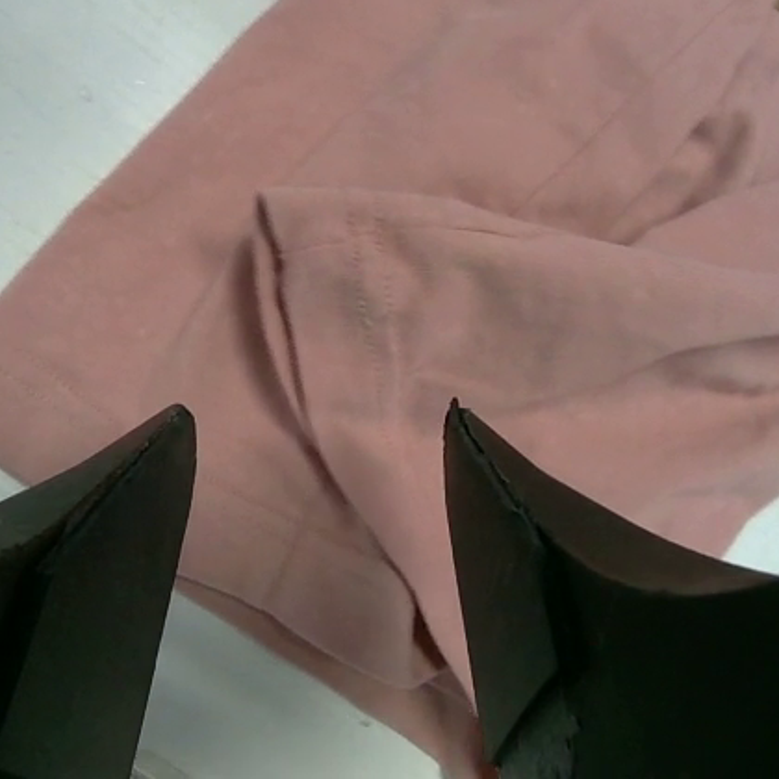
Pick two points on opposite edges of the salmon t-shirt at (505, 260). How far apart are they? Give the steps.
Real size ≈ 21.4 cm
Endpoints: (258, 23), (761, 505)
Size in the image = √((761 − 258)² + (505 − 23)²) = 697 px
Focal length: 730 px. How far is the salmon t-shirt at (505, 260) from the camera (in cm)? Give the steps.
Depth = focal length × real size ÷ size in the image = 730 × 21.4 ÷ 697 = 22.4 cm
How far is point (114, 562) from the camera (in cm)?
9.9
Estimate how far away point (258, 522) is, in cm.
19.4
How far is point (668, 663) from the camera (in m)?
0.050
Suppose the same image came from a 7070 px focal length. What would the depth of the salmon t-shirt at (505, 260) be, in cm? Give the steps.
Depth = focal length × real size ÷ size in the image = 7070 × 21.4 ÷ 697 = 217.1 cm
